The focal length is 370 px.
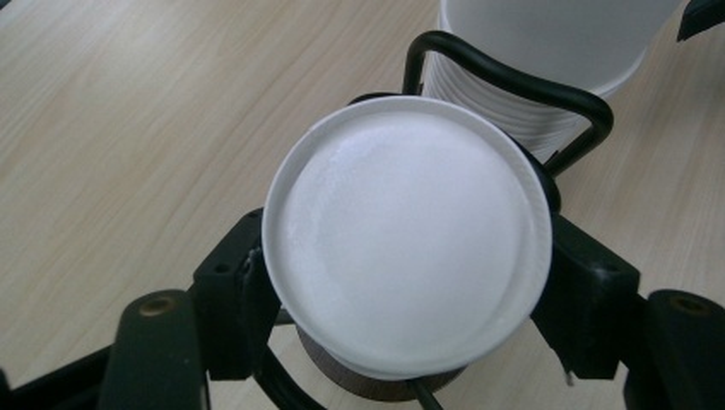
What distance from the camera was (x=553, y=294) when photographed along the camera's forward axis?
0.08 m

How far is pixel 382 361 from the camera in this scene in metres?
0.07

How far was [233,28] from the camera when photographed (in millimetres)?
275

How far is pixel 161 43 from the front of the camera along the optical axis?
27.2 cm

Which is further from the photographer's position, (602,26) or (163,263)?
(163,263)

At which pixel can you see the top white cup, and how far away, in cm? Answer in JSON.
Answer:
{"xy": [407, 231], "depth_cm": 7.5}

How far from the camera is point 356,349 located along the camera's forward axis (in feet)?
0.23

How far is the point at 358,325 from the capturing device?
0.229ft

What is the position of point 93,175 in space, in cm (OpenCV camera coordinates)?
(-17.7, -2.0, 24.1)

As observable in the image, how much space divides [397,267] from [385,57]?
22.4cm

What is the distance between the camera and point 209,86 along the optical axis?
0.26 metres

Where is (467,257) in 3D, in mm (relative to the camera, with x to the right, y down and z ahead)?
(21, 10, 73)

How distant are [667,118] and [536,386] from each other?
0.19 m

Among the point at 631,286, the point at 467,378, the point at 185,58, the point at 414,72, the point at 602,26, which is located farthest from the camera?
the point at 185,58

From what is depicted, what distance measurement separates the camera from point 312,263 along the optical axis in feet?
0.24

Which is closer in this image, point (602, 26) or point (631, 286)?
point (631, 286)

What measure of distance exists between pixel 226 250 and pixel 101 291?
0.19 m

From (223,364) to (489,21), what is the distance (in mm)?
117
